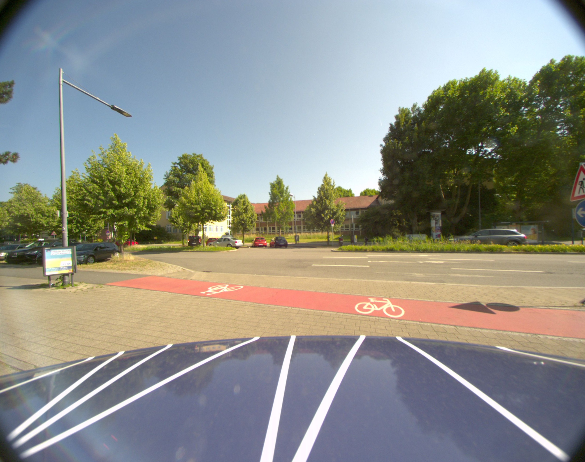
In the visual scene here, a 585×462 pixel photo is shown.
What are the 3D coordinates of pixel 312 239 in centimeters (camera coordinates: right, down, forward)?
(343, 107, 3782)

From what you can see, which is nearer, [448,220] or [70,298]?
[70,298]

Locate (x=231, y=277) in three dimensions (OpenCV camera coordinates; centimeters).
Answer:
(-279, 198, 916)

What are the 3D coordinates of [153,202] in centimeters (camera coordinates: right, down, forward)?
(-1007, -219, 1477)

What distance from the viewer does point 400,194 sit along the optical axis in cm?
2820

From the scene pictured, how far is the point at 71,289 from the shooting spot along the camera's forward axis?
6.91 meters

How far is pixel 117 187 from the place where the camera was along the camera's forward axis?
1301 cm

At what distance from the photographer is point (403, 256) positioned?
528 inches

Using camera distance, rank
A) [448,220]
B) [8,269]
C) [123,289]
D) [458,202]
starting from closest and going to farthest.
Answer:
[123,289], [8,269], [448,220], [458,202]

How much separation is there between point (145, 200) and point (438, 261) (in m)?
18.5

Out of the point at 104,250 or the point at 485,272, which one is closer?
the point at 485,272

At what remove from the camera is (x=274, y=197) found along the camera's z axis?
4588cm

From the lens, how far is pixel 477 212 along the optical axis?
107ft

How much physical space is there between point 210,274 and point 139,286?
3015 mm

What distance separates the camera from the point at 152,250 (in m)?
22.3

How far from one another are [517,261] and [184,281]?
1613 cm

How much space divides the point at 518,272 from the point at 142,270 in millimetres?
17549

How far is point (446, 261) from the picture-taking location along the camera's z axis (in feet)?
36.8

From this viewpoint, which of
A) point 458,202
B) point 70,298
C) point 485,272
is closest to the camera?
point 70,298

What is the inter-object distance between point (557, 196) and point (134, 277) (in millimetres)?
44420

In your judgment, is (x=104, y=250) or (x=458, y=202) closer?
(x=104, y=250)

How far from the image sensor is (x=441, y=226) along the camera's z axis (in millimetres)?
28000

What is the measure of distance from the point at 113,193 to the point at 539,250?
27264mm
